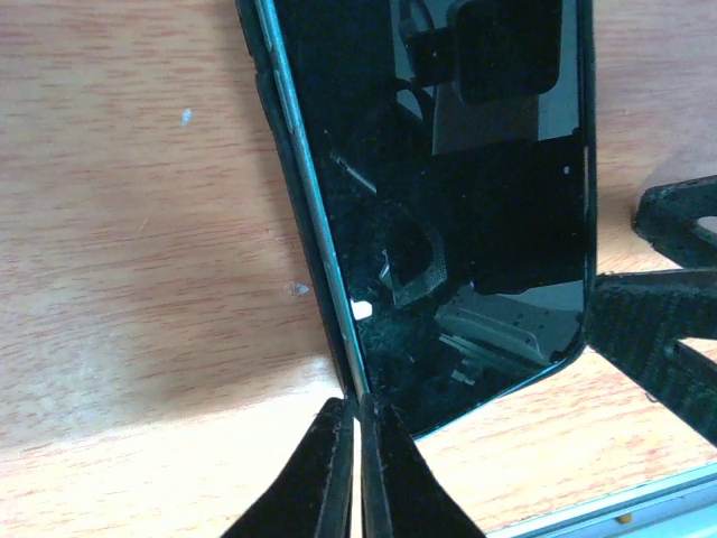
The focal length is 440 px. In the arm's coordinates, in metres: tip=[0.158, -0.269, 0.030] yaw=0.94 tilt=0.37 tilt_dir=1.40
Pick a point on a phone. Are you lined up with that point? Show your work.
Phone: at (437, 122)
Spot straight below the gripper: (335, 379)
Gap right in the image ≈ 0.022 m
Gap up in the image ≈ 0.062 m
Image right, in the arm's axes = (cos(yaw), sin(yaw)) = (cos(0.94), sin(0.94)) = (0.590, 0.808)
Image up, in the arm's axes = (-sin(yaw), cos(yaw)) = (-0.808, 0.590)
Move = gap right × image right + gap up × image up = 0.022 × (0.590, 0.808) + 0.062 × (-0.808, 0.590) = (-0.037, 0.054) m
Goal = tip + move = (0.158, -0.269) + (-0.037, 0.054) = (0.121, -0.215) m
Distance to move = √((-0.037)² + 0.054²) = 0.065 m
Lined up (within 0.02 m)? 0.065 ≥ 0.02, so no
